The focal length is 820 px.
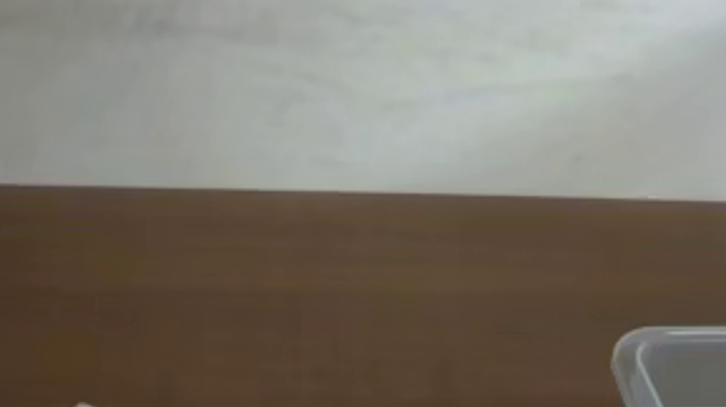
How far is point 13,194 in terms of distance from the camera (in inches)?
25.33

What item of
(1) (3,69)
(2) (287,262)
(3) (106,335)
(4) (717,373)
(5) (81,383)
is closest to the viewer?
(4) (717,373)

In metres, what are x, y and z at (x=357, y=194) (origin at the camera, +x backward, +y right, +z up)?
(-0.647, -0.003, 0.006)

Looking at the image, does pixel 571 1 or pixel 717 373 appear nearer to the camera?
pixel 717 373

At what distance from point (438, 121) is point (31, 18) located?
30.1 cm

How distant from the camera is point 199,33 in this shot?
0.614 m

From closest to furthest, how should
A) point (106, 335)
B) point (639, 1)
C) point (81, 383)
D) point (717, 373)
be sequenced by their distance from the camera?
point (717, 373), point (81, 383), point (106, 335), point (639, 1)

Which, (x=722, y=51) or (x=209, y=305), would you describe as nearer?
(x=209, y=305)

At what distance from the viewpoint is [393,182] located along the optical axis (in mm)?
650

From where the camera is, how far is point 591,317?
18.77 inches

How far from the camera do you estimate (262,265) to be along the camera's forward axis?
53.7cm

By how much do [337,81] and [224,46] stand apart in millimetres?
85

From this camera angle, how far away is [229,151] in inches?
25.48

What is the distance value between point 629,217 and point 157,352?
0.367 metres

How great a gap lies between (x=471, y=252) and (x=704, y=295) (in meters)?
0.156

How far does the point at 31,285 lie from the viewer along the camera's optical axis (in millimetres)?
510

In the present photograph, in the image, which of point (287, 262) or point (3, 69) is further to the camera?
point (3, 69)

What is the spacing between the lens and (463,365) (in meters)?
0.431

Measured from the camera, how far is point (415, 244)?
1.860 ft

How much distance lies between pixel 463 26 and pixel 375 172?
5.08 inches

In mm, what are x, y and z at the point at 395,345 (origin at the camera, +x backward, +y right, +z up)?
(-450, 19, -79)

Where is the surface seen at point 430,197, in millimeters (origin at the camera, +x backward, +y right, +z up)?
(-649, 54, 4)

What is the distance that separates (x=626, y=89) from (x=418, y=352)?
29.3 centimetres
